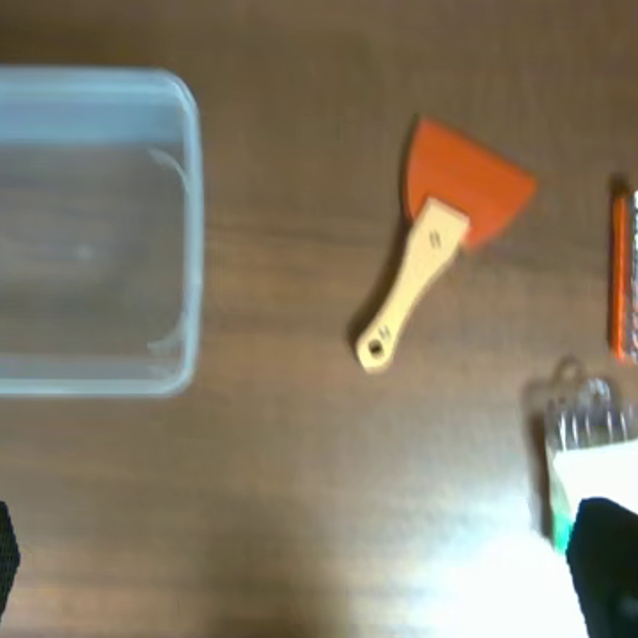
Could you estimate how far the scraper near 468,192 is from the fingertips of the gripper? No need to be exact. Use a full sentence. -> The straight-line distance between the gripper tips and the scraper near 468,192 is 38 cm.
